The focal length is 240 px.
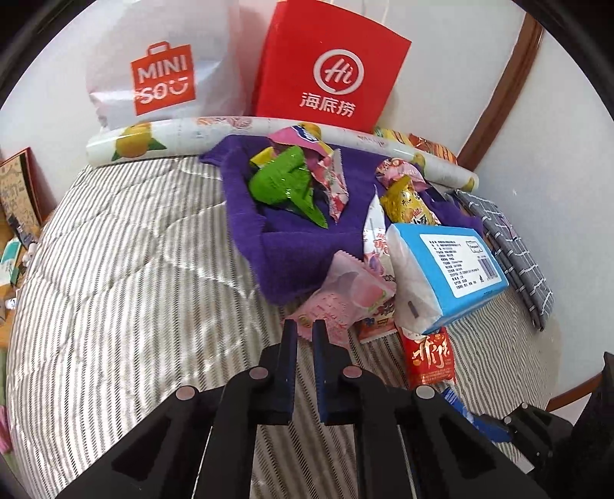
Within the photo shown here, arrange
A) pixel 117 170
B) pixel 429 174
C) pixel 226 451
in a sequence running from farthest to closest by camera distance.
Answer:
pixel 429 174 → pixel 117 170 → pixel 226 451

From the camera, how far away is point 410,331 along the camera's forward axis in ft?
0.53

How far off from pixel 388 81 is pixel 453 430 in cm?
46.4

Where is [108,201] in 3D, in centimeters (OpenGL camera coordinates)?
(-22.5, 7.6, -19.7)

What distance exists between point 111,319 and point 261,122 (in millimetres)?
292

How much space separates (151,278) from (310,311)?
0.13m

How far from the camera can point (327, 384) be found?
0.244 ft

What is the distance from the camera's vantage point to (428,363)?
0.15 meters

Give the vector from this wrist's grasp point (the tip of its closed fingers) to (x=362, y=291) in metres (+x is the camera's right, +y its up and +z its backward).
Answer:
(0.041, 0.018, -0.029)

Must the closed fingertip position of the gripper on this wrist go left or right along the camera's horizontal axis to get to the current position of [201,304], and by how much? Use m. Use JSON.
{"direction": "left", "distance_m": 0.074}

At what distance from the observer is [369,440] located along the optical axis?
0.05 metres

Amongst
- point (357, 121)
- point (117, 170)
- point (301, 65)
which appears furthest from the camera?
point (357, 121)

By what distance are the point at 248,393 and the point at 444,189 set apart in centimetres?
57.5

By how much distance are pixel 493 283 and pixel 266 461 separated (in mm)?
246

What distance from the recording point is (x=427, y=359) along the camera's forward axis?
0.483 feet

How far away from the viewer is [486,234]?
35.5cm

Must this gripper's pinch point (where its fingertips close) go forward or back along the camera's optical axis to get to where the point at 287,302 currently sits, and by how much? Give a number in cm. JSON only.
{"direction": "forward", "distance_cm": 3.6}

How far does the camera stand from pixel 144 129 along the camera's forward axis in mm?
218

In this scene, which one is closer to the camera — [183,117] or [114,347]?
[114,347]

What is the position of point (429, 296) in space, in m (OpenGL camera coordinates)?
(0.092, -0.022, -0.152)

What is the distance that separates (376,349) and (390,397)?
0.12 metres

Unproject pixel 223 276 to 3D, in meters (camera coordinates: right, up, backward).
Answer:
(-0.063, -0.008, -0.181)

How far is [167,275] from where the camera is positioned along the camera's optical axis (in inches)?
6.56

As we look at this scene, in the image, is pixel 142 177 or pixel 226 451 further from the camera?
pixel 142 177

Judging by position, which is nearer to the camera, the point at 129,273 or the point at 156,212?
the point at 129,273

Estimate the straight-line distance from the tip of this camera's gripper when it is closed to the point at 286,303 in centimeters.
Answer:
5.1

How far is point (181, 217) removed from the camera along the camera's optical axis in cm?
21.0
